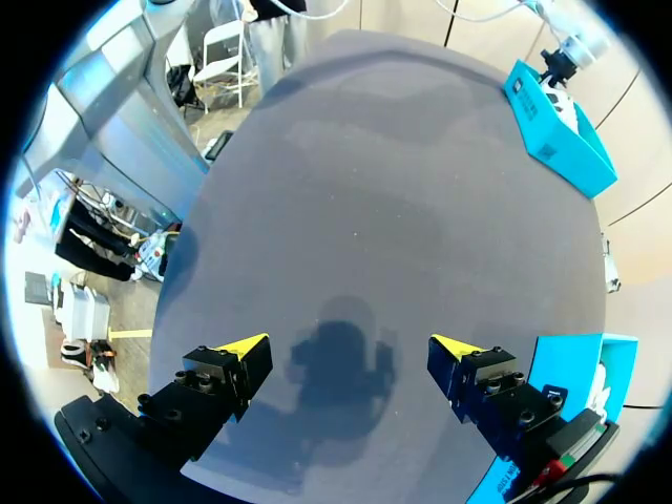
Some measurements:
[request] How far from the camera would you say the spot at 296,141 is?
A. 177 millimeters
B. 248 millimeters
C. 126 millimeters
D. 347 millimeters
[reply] D. 347 millimeters
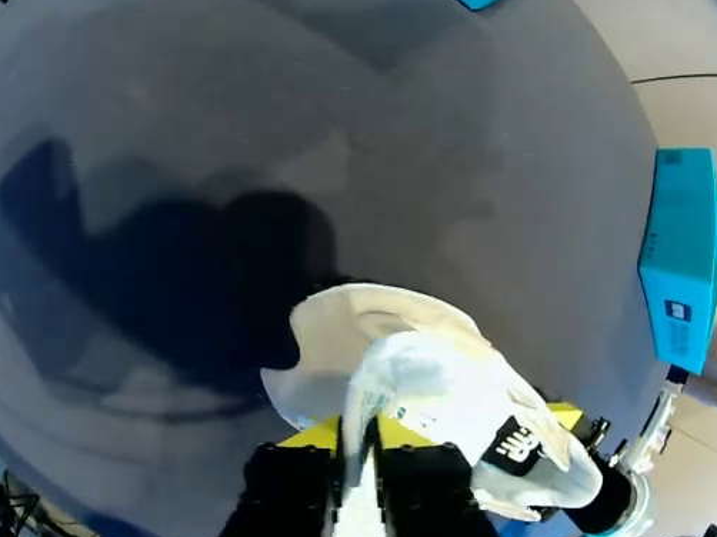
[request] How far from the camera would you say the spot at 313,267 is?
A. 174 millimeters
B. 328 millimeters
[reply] A. 174 millimeters
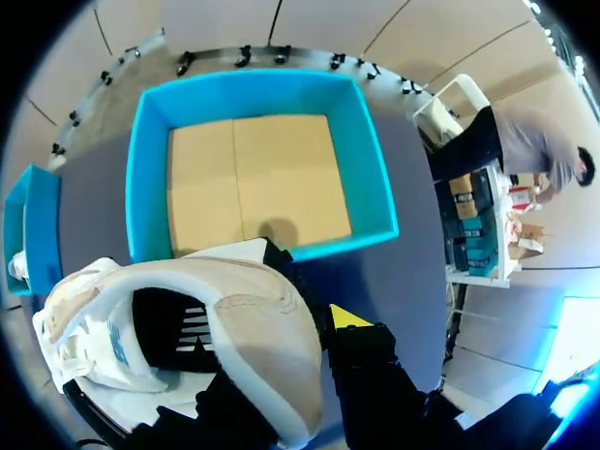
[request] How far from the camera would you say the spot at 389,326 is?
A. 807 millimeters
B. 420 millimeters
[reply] B. 420 millimeters
